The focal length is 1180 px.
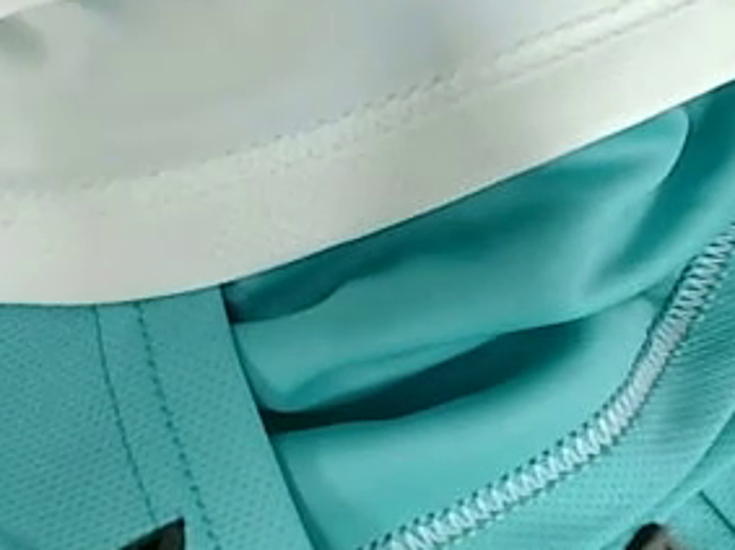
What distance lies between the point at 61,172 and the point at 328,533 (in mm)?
59

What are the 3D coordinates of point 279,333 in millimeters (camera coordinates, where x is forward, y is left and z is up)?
(152, 11, -7)

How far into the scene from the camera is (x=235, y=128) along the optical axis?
5.92 inches

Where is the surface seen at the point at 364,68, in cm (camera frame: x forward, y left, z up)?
(15.4, 0.1, 2.6)

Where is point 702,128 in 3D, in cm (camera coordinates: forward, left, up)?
(18.3, -4.8, 2.1)

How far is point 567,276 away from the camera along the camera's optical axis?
16.9 centimetres

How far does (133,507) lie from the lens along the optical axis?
0.146 metres

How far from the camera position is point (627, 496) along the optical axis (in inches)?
6.85

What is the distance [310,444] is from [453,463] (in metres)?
0.021

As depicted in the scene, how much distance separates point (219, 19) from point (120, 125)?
0.060ft

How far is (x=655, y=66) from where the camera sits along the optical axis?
0.550 ft

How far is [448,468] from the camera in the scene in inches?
6.38

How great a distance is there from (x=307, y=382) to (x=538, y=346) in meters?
0.036

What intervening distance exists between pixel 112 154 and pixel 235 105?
0.017 metres

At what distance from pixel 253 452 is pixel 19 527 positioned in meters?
0.034

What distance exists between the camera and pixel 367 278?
0.158m

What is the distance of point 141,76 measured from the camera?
0.148 metres

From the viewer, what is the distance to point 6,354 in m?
0.155
